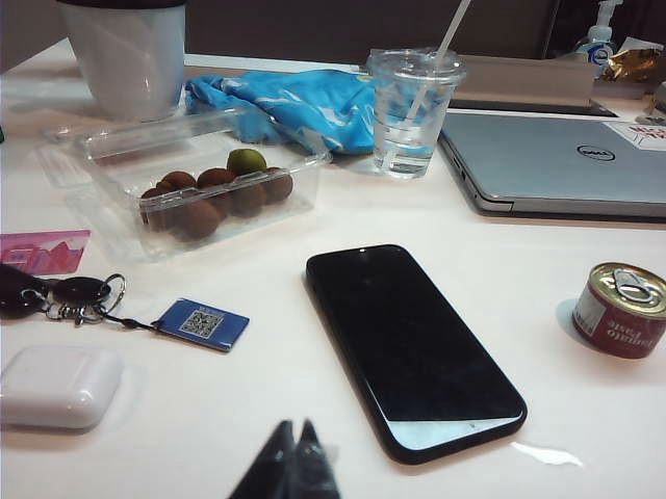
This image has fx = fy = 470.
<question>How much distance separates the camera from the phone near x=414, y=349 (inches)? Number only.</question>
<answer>11.0</answer>
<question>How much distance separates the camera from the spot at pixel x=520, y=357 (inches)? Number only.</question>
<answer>11.6</answer>
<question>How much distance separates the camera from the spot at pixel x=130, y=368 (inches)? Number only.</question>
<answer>10.4</answer>
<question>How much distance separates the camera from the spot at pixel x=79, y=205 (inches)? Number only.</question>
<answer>15.7</answer>
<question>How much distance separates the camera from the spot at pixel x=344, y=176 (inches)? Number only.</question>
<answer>19.1</answer>
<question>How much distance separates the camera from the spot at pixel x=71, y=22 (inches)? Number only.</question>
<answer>18.8</answer>
